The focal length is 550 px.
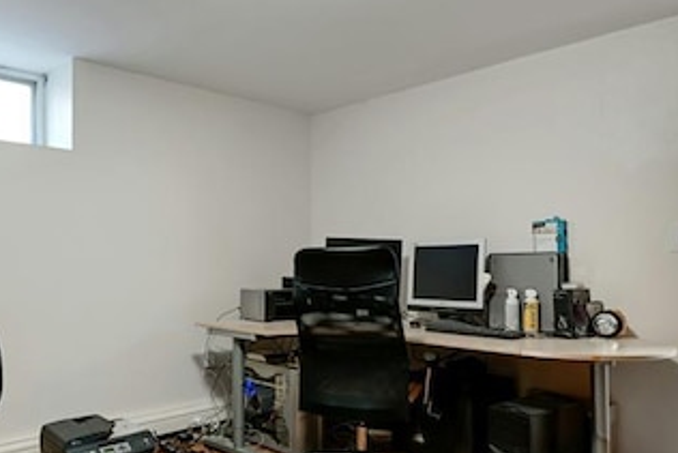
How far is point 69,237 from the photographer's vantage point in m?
2.82

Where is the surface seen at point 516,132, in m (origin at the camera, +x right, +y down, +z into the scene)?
(0.93, -0.51, 3.35)

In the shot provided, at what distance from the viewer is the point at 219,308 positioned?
11.7ft

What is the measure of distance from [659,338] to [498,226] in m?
0.93

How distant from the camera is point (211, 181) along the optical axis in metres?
3.59

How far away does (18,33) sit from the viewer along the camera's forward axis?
2.52m

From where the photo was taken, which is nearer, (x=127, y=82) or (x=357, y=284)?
(x=357, y=284)

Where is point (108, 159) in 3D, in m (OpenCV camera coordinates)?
(-1.34, -0.39, 3.02)

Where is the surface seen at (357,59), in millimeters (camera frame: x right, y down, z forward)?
(65, -922, 3206)

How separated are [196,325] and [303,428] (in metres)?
0.91

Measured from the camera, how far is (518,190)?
3.32 metres

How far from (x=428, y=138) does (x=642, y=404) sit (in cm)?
185

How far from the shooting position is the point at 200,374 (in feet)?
11.2

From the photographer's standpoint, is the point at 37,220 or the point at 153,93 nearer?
the point at 37,220

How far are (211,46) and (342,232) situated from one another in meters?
1.70

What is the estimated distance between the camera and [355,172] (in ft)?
13.3

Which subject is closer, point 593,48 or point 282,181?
point 593,48

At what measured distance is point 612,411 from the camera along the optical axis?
117 inches

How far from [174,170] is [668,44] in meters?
2.59

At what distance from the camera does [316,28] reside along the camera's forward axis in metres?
2.76

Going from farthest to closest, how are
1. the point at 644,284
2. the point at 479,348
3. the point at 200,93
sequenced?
the point at 200,93 > the point at 644,284 > the point at 479,348

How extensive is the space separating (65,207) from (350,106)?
217 cm

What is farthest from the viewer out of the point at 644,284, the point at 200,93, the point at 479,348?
the point at 200,93
